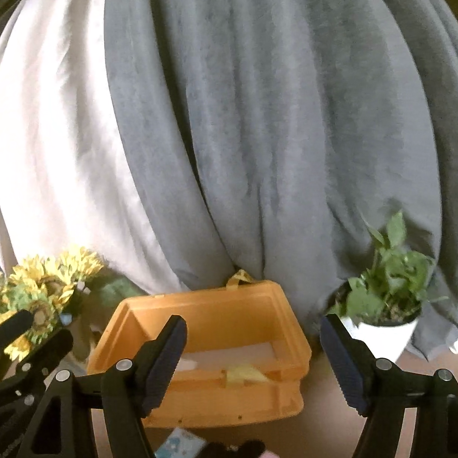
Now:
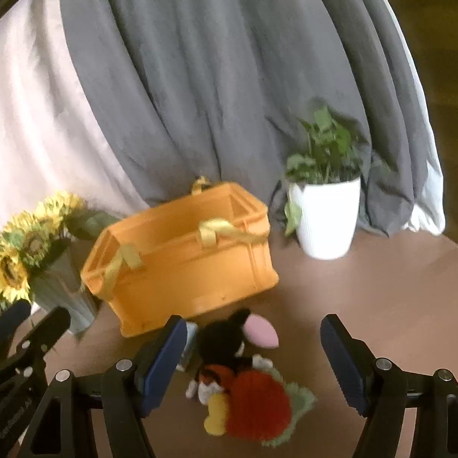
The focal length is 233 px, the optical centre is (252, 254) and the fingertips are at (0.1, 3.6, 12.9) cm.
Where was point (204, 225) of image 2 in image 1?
[232, 370]
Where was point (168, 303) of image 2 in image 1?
[180, 411]
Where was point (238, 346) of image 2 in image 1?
out of view
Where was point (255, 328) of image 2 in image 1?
out of view
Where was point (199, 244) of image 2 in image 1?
[223, 384]
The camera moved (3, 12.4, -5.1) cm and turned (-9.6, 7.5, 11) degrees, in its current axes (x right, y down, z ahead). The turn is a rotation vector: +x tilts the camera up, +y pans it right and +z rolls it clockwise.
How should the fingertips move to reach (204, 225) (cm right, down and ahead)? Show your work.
Same point in image 1: (232, 370)
Lens distortion: too large to triangulate
Depth by eye ≈ 28.5 cm
Right of the camera ≈ -6.1 cm
Down from the camera ≈ -3.7 cm
From the fingertips = (right, down, depth) − fingertips = (-6.1, -3.7, 28.5) − (0.1, 3.6, 12.9) = (-6.2, -7.3, 15.6) cm
Between the fingers? no
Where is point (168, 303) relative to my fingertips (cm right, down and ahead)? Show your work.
Same point in image 1: (180, 411)
Lens distortion: too large to triangulate
Depth by eye ≈ 34.4 cm
Right of the camera ≈ -13.3 cm
Down from the camera ≈ 7.6 cm
From the fingertips = (right, down, depth) − fingertips = (-13.3, 7.6, 34.4) − (0.1, 3.6, 12.9) = (-13.4, 4.0, 21.5) cm
Between the fingers? no
